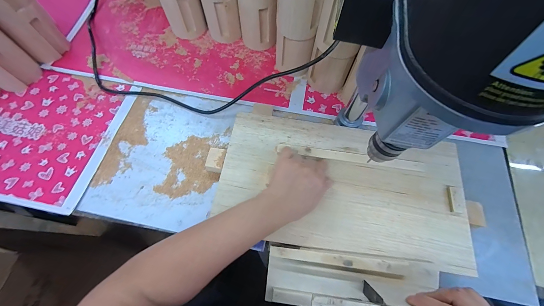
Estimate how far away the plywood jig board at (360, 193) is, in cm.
37.9
